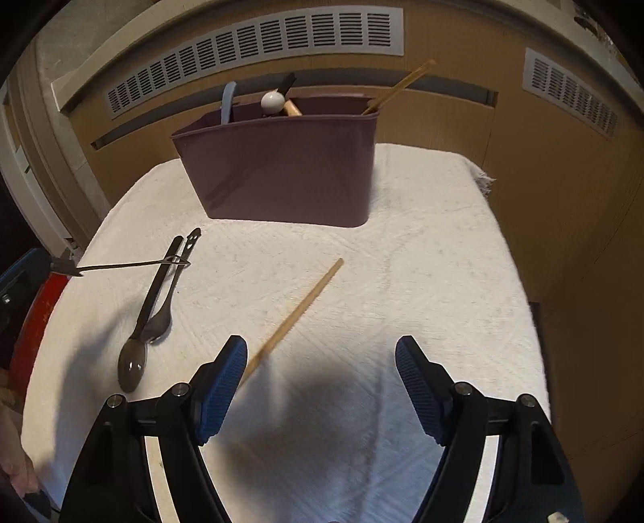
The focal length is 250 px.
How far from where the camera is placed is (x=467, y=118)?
27.1 centimetres

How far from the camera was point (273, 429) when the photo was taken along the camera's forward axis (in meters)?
0.123

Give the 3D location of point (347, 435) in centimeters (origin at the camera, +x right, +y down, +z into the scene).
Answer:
(1.5, 9.2, 11.8)

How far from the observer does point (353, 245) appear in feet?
0.679

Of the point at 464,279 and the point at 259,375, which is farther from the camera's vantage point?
the point at 464,279

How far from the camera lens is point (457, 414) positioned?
0.060 metres

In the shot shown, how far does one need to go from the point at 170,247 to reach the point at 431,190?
292 mm

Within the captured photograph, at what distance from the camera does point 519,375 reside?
12.1cm

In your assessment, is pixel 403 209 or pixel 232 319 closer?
pixel 232 319

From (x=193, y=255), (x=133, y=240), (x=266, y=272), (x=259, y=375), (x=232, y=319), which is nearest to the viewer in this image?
(x=259, y=375)

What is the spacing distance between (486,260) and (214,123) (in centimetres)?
30.7

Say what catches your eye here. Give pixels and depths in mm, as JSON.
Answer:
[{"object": "white textured cloth", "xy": [422, 282], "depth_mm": 178}, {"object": "shovel-shaped metal spoon", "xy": [133, 264], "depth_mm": 218}, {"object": "maroon plastic holder", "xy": [281, 169], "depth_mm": 184}, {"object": "slender wooden chopstick", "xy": [306, 302], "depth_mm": 174}]

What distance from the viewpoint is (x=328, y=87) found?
28.7cm

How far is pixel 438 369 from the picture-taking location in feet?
0.266

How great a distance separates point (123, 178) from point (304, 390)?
673mm

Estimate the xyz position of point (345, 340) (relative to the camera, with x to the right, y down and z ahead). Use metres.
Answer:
(0.016, 0.044, 0.156)

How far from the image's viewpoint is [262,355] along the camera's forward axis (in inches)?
6.03

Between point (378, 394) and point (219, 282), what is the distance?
149mm
